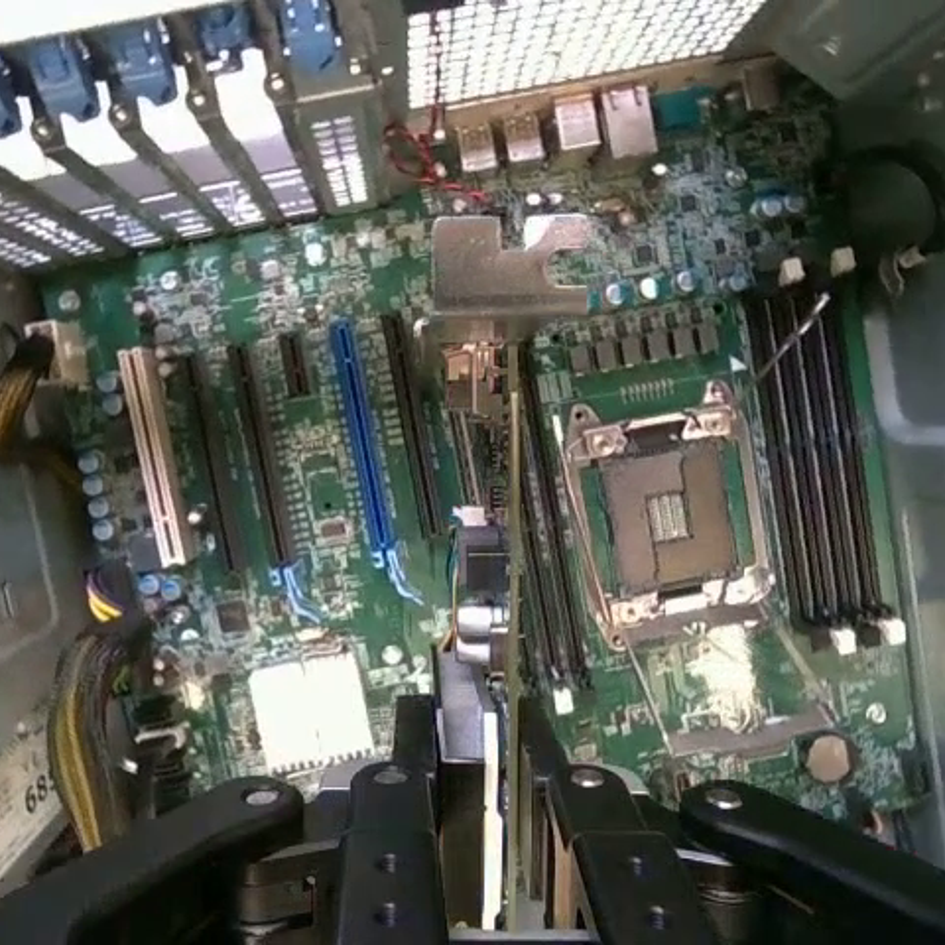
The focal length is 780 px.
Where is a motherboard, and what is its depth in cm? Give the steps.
Location: (302, 477)
Edge pixels: (126, 562), (874, 440)
Size in the image = sqrt((874 - 126)**2 + (562 - 440)**2) = 758 px
Actual size ~ 30.7 cm
Distance = focal length * actual size / size in the image = 780 * 30.7 / 758 = 31.6 cm
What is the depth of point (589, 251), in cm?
30.7
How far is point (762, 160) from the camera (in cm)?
30.6
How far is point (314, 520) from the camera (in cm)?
31.5
